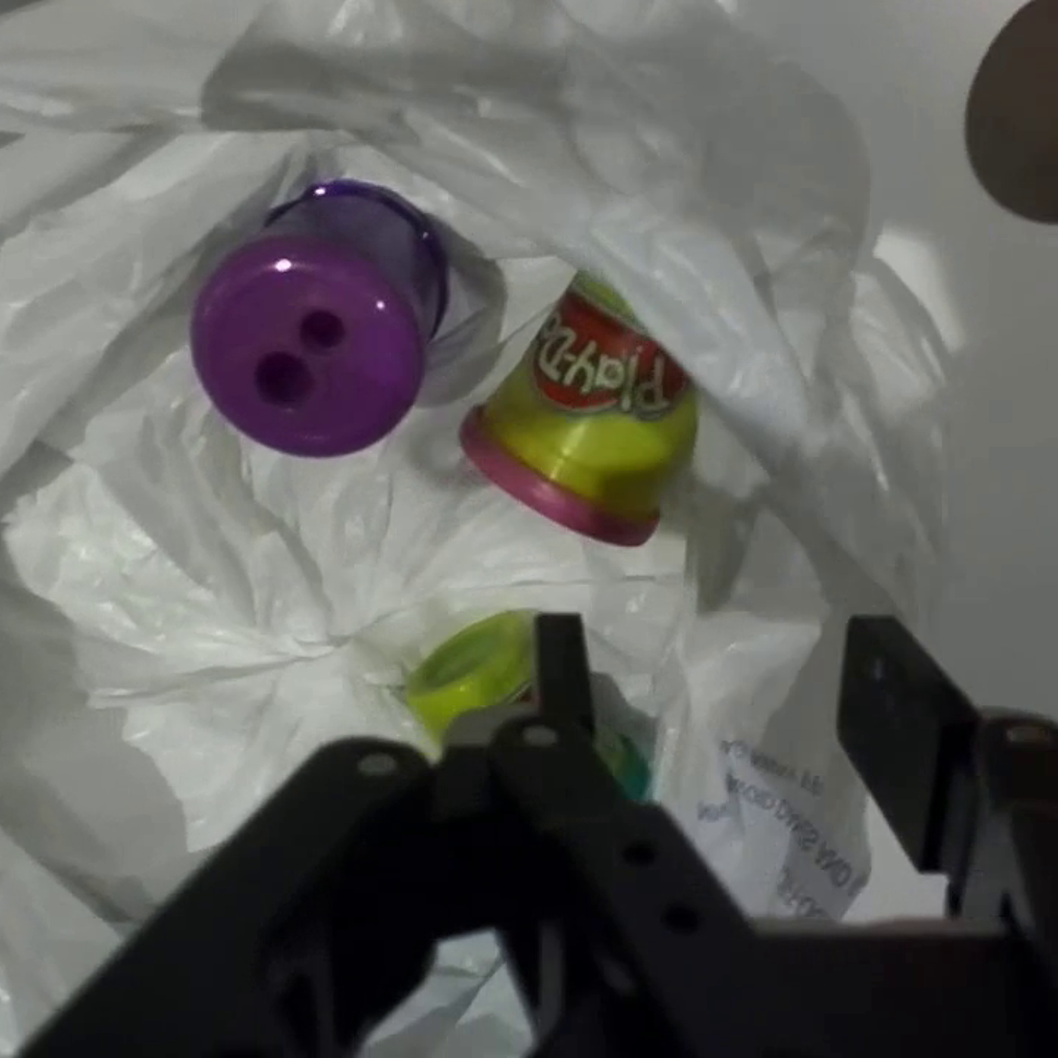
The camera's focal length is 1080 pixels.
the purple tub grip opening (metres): 0.043
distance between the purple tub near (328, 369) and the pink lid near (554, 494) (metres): 0.055
